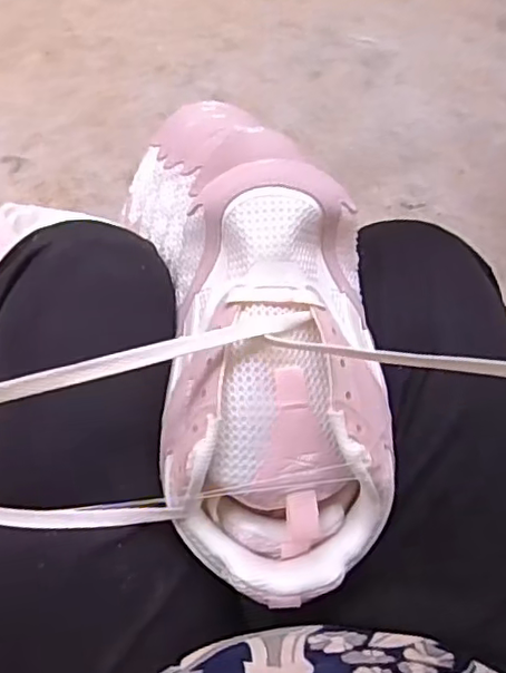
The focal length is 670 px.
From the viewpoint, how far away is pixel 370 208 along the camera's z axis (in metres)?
0.898

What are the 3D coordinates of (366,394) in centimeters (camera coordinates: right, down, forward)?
(5.7, 2.9, 33.9)

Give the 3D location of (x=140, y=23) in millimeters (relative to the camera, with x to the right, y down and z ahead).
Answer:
(-168, -469, 978)

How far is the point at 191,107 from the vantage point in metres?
0.459

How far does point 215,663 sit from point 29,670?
0.084 m

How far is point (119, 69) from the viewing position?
94.8 centimetres

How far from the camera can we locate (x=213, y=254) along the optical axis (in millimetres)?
363

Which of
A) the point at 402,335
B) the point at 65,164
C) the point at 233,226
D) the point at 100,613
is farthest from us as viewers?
the point at 65,164

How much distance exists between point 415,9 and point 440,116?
176 mm

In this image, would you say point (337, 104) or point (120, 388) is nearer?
point (120, 388)

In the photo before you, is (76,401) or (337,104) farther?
(337,104)

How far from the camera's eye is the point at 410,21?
971mm

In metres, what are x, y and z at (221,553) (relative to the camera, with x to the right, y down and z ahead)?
(-0.016, 0.106, 0.332)

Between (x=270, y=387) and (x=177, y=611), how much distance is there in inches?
4.76

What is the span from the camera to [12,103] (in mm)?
914

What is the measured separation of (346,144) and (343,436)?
2.350ft

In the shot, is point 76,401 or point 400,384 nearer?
point 76,401

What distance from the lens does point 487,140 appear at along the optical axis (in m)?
0.932

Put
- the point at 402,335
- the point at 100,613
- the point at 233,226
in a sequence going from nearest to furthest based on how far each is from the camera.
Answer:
the point at 100,613 < the point at 233,226 < the point at 402,335

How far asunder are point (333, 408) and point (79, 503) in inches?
5.28

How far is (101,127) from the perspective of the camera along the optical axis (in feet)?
3.002

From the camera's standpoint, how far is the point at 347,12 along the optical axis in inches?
39.55

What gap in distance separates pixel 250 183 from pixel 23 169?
2.085 ft
